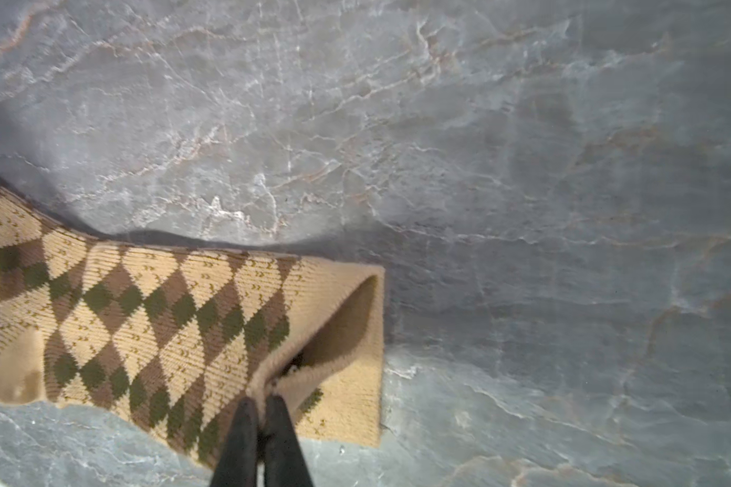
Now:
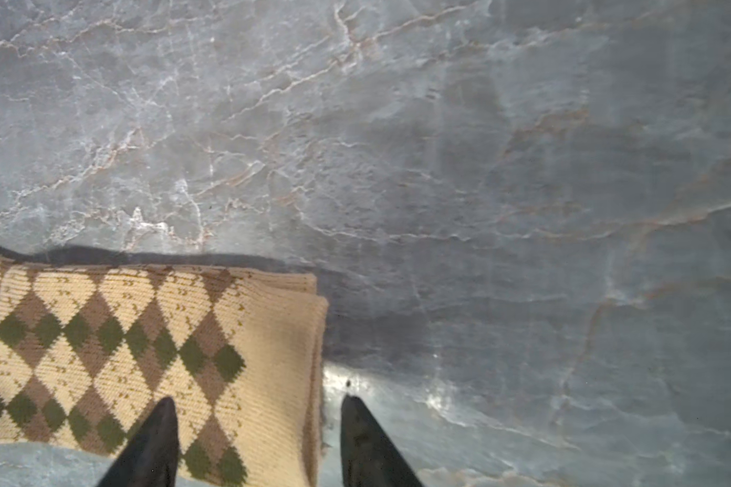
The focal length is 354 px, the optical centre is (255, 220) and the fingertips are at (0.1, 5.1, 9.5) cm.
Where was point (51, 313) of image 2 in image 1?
[135, 285]
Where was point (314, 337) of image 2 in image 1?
[374, 323]
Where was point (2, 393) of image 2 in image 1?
[77, 357]
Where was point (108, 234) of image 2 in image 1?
[187, 219]
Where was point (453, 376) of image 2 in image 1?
[513, 369]
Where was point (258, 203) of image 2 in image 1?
[331, 198]
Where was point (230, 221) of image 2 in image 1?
[304, 214]
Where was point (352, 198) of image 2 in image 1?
[423, 199]
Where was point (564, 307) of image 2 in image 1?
[627, 311]
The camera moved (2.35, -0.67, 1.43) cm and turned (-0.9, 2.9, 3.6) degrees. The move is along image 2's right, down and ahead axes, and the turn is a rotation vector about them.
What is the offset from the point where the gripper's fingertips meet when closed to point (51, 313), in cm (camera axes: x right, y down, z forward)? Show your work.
Same point in image 1: (135, 285)
Lens distortion: small
Without the rotation = (135, 285) rotated by (0.9, -2.9, -3.6) degrees = (119, 288)
Shift in x = 119 - 51 = 68 px
Pixels from centre = 119 - 255 = -136 px
Depth = (focal length * move right - pixels from centre * move ahead) / shift = (354 * 2.35 - (-136) * 1.43) / 68 = (831.9 - (-194.48)) / 68 = 1026.38 / 68 = 15.1 cm
Right of the camera: about -8.8 cm
Down from the camera: about 3.7 cm
Offset = (right, down, depth) - fingertips = (-8.8, 3.7, 15.1) - (0.1, 5.1, 9.5) = (-8.9, -1.4, 5.6) cm
Would the fingertips close on that exact spot? no
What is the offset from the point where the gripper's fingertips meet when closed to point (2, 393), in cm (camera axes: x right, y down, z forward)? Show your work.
Same point in image 1: (77, 357)
Lens distortion: small
Without the rotation = (77, 357) rotated by (0.9, -2.9, -3.6) degrees = (64, 366)
Shift in x = 64 - 2 = 62 px
Pixels from centre = 64 - 255 = -191 px
Depth = (focal length * move right - pixels from centre * move ahead) / shift = (354 * 2.35 - (-191) * 1.43) / 62 = (831.9 - (-273.13)) / 62 = 1105.03 / 62 = 17.8 cm
Right of the camera: about -12.8 cm
Down from the camera: about 8.1 cm
Offset = (right, down, depth) - fingertips = (-12.8, 8.1, 17.8) - (0.1, 5.1, 9.5) = (-12.9, 3.0, 8.3) cm
Would the fingertips close on that exact spot? no
